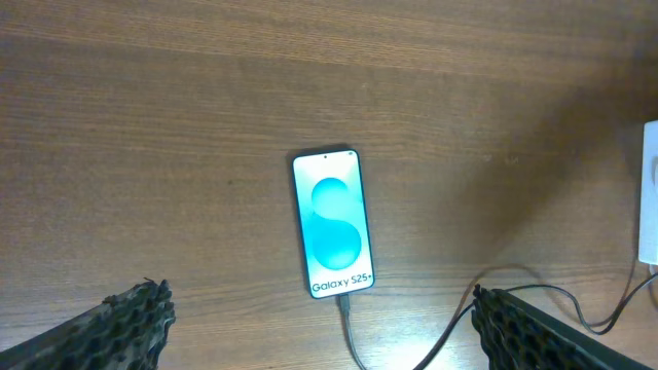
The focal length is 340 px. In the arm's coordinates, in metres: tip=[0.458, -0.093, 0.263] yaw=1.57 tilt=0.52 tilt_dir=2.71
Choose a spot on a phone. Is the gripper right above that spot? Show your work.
Phone: pixel (325, 171)
Where the gripper would land: (269, 220)
Gap right in the image: about 0.059 m
Gap up in the image: about 0.054 m
Image right, in the arm's axes = (cos(yaw), sin(yaw)) = (cos(1.57), sin(1.57)) = (0.001, 1.000)
Image up, in the arm's axes = (-sin(yaw), cos(yaw)) = (-1.000, 0.001)
Move = gap right * image right + gap up * image up = 0.059 * (0.001, 1.000) + 0.054 * (-1.000, 0.001) = (-0.054, 0.059) m
New position = tip + move = (0.458, -0.093) + (-0.054, 0.059) = (0.404, -0.034) m
Length of the move = sqrt((-0.054)^2 + 0.059^2) = 0.080 m
Lined up (within 0.02 m)? 0.080 >= 0.02, so no
